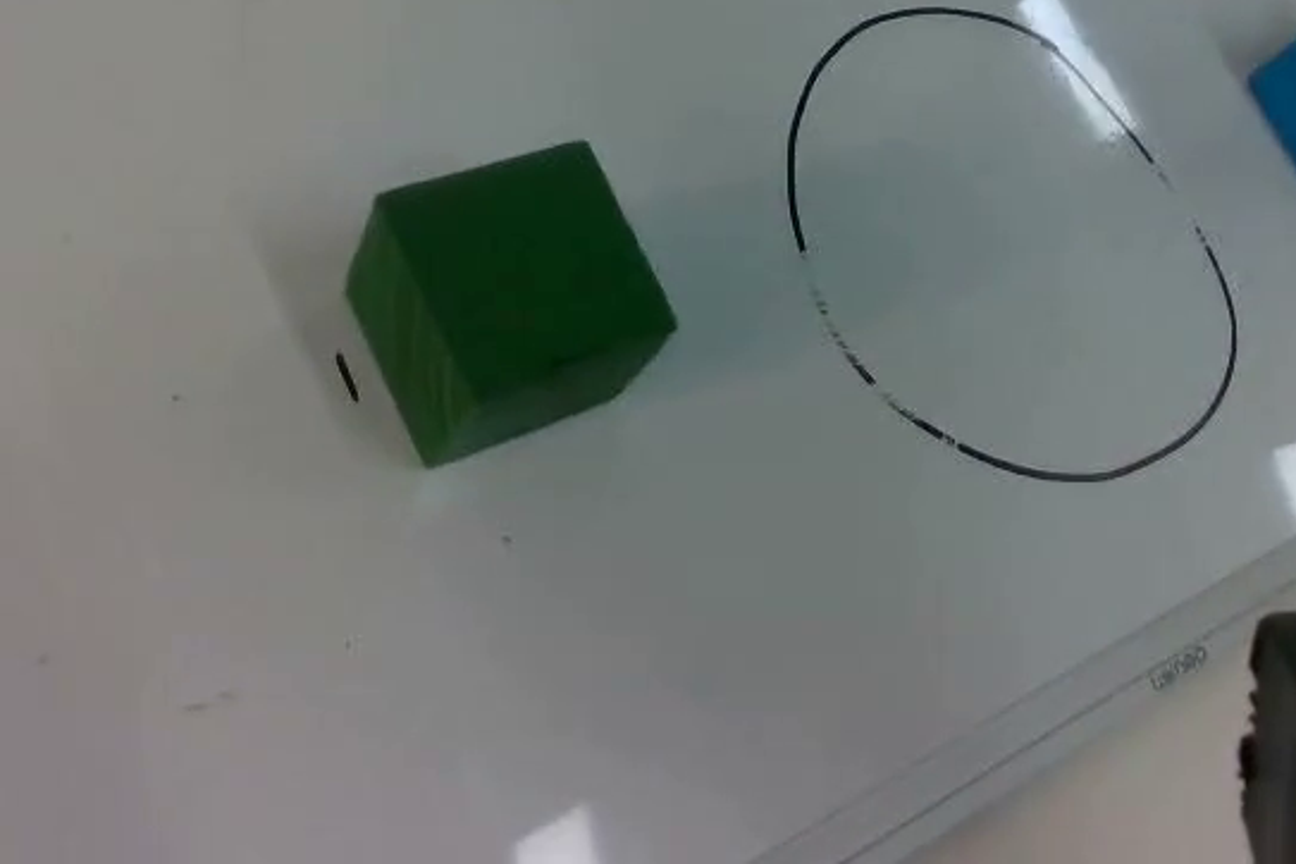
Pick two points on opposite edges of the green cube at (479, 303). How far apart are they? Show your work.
True span ~ 6.7 cm
Endpoints: (373, 353), (633, 233)
Span in the image = sqrt((633 - 373)**2 + (353 - 233)**2) = 286 px
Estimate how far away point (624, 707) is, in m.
0.33
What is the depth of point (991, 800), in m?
0.36
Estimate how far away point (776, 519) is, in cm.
36.7
